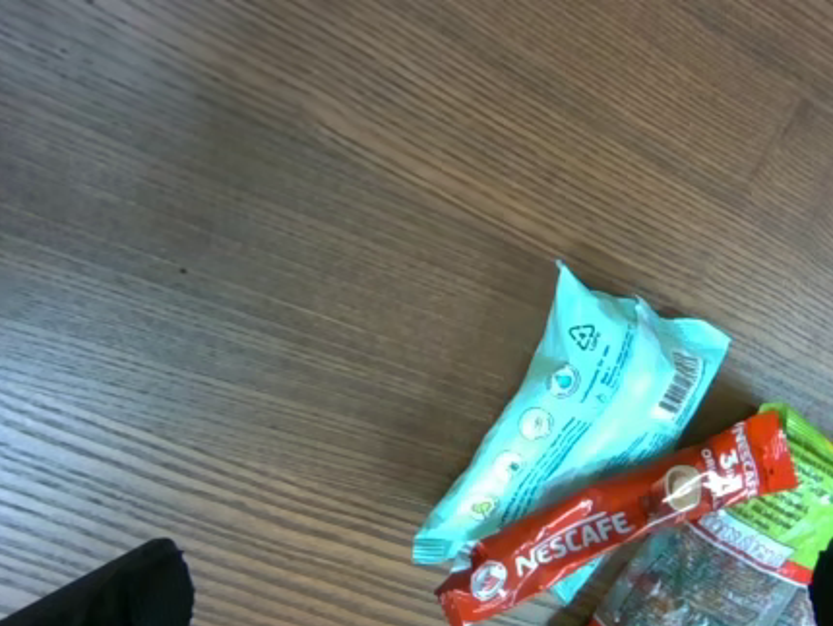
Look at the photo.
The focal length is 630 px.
Seen from the wrist camera, if a straight sideways move brings the gripper against the barcode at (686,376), which side of the barcode, right or left, gets touched?
Left
If the frame stays fixed, which way must the picture move to put the barcode in the centre, right or left?
Left
